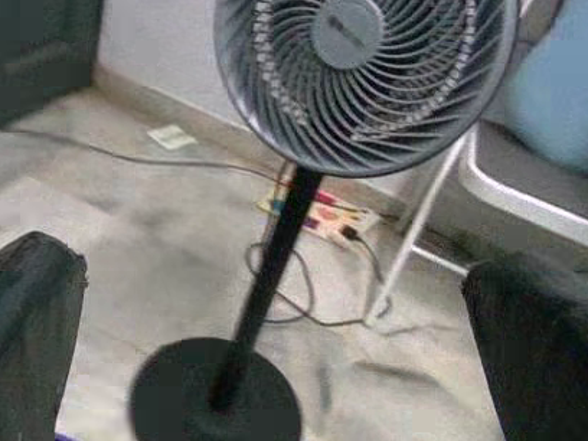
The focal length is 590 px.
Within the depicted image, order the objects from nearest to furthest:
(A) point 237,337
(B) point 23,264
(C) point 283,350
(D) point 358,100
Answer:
(B) point 23,264, (D) point 358,100, (A) point 237,337, (C) point 283,350

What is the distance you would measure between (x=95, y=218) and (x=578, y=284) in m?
1.25

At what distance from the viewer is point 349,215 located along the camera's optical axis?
1.53 metres

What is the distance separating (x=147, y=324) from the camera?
1.05 m

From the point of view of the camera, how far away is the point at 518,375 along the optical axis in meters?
0.09

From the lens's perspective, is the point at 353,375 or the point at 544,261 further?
the point at 353,375

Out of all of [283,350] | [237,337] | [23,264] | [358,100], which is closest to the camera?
[23,264]

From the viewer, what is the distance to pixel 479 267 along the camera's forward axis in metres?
0.11

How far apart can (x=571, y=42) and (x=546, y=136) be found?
0.18 metres

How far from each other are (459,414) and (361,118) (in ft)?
2.58

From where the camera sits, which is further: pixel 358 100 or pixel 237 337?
pixel 237 337

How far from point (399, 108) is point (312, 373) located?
2.223 ft

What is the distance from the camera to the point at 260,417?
3.157ft

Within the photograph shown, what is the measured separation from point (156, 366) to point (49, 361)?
0.95m

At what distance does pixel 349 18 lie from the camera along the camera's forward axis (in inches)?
20.76

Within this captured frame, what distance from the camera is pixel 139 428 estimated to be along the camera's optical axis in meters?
0.88

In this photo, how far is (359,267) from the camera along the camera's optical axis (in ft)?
4.55

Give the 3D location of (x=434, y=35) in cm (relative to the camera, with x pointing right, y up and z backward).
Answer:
(11.7, 15.7, -51.7)

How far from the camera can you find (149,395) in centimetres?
92.6

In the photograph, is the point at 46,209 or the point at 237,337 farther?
the point at 46,209

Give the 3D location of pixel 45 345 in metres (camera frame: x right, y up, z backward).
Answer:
(-0.035, -0.017, -0.077)

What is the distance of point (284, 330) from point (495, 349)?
108.2cm

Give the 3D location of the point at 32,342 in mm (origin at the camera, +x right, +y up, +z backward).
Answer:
(-34, -16, -71)
